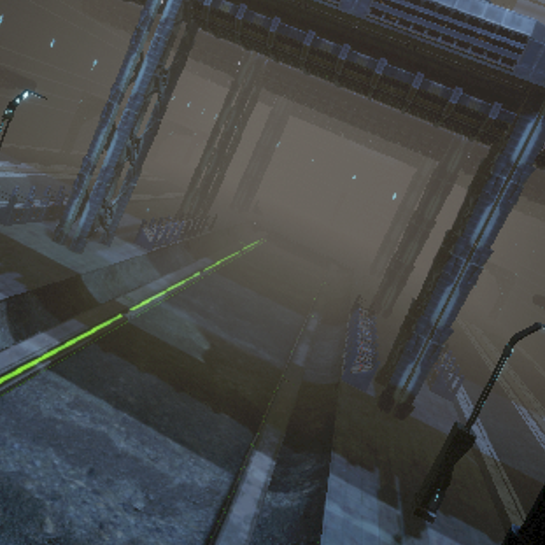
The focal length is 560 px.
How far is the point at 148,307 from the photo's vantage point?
22586 millimetres

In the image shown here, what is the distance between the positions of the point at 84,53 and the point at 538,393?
1477 inches

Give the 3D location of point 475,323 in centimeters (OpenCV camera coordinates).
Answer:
(1708, 396, 4983)

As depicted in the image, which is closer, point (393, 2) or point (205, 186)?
point (393, 2)

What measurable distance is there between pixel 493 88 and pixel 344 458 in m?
12.4

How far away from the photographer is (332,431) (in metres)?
17.7

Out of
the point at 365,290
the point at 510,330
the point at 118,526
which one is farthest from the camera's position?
the point at 510,330

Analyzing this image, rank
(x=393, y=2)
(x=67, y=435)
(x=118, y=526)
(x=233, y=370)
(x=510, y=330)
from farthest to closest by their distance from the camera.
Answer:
(x=510, y=330) > (x=233, y=370) > (x=393, y=2) > (x=67, y=435) > (x=118, y=526)

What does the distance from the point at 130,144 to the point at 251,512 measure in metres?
16.0

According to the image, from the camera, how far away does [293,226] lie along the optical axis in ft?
193

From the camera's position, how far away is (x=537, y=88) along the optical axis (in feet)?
59.1

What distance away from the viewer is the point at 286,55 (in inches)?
784

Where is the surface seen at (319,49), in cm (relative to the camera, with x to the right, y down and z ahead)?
(166, -796, 1924)

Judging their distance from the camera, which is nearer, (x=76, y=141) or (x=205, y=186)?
(x=205, y=186)

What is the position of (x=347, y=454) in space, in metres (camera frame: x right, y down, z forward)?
(2.03, 4.94, 16.54)

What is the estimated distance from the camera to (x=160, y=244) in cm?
2780

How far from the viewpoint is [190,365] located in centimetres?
1986

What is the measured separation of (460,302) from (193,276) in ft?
46.3

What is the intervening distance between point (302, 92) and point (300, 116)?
602 inches

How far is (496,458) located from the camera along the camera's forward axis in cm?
2159

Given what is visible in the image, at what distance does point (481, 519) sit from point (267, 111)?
67.9 m

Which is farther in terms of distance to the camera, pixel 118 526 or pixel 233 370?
pixel 233 370

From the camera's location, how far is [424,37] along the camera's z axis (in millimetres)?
17997
